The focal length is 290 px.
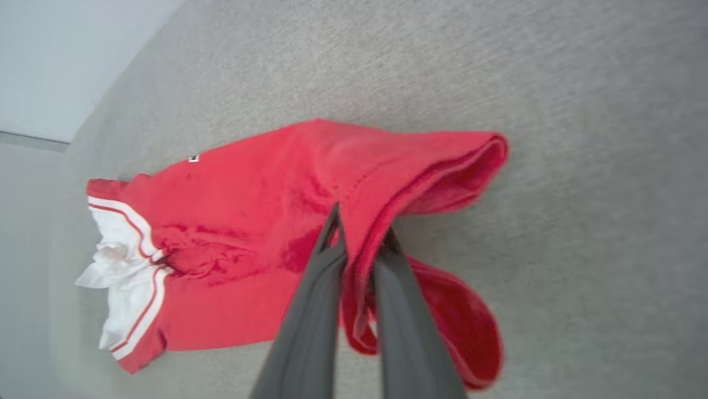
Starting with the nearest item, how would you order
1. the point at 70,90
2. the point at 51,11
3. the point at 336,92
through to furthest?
the point at 336,92, the point at 51,11, the point at 70,90

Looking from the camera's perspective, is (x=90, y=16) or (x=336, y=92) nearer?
(x=336, y=92)

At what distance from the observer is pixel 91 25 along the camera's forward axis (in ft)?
1.741

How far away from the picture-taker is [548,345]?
0.130 m

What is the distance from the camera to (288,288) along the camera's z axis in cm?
20.2

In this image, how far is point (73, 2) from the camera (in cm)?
48.0

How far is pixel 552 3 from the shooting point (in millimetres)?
132

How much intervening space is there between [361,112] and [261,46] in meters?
0.124

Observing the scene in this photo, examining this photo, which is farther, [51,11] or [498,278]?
[51,11]

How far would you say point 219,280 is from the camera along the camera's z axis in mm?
238

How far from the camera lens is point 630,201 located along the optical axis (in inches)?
4.52

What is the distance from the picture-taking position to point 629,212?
0.377ft

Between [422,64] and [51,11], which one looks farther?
[51,11]

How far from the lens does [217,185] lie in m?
0.234

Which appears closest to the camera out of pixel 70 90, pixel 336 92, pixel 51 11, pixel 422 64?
pixel 422 64

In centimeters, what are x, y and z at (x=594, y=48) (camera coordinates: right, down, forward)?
(11.0, -6.9, 12.3)

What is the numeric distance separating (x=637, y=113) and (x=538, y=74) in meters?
0.043

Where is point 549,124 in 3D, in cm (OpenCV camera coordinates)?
(9.1, -3.5, 13.0)

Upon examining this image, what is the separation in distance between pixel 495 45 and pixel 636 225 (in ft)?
0.347

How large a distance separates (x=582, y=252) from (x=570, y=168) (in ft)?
0.124

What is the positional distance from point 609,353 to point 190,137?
33.6 centimetres

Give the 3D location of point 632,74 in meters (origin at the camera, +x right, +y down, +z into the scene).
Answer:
(0.121, -0.054, 0.116)

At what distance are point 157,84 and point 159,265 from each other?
21.9cm
